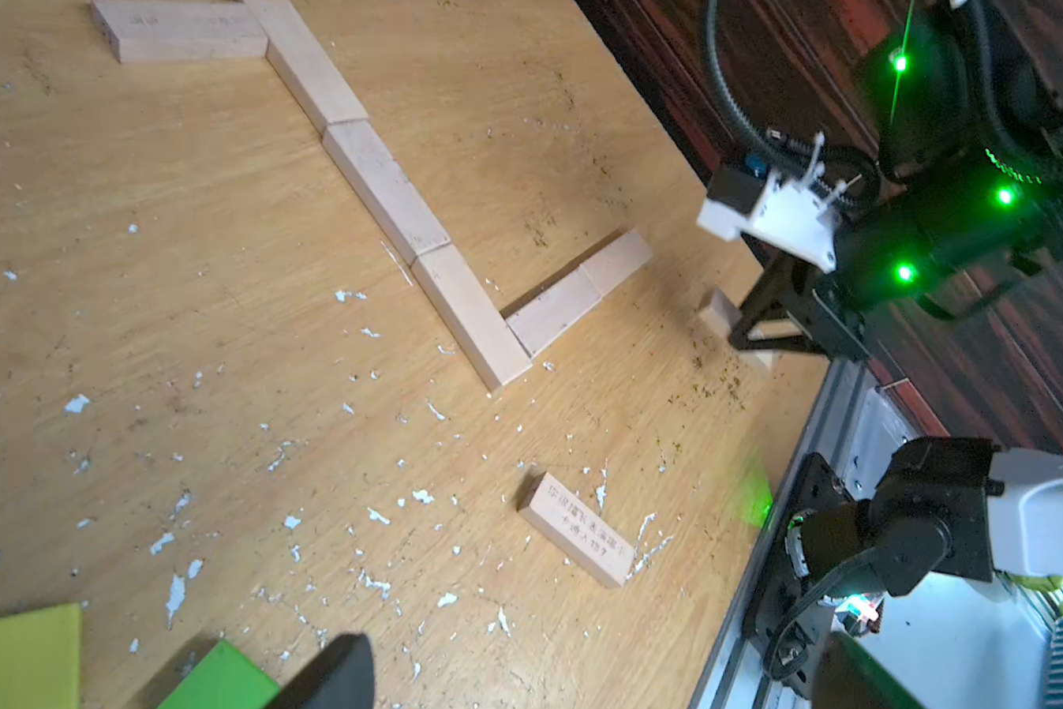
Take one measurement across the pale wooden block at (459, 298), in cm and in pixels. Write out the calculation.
Real size ≈ 9.0 cm
Endpoints: (429, 251), (512, 379)
Size in the image = √((512 - 429)² + (379 - 251)²) = 153 px
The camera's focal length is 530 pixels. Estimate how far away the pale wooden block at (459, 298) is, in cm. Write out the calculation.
Depth = focal length · real size / size in the image = 530 · 9.0 / 153 = 31.2 cm
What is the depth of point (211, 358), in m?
0.25
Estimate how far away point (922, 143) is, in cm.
28.5
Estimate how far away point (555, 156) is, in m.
0.46
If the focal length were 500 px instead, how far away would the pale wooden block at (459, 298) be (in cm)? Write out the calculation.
Depth = focal length · real size / size in the image = 500 · 9.0 / 153 = 29.4 cm
